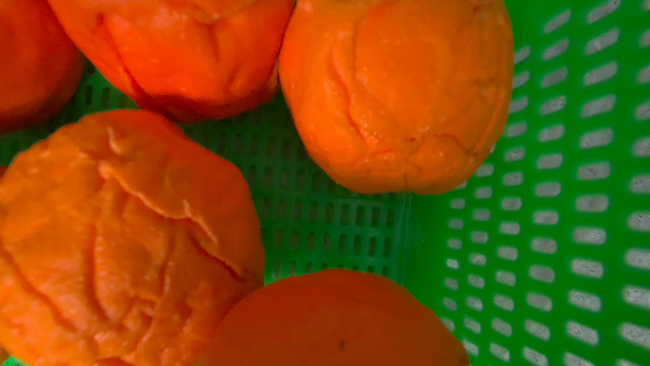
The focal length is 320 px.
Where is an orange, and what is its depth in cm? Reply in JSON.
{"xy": [398, 45], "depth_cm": 7.6}
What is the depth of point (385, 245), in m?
0.136
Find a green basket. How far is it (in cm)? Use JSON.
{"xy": [592, 262], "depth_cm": 7.8}
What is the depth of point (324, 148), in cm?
8.7
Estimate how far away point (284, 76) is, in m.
0.091
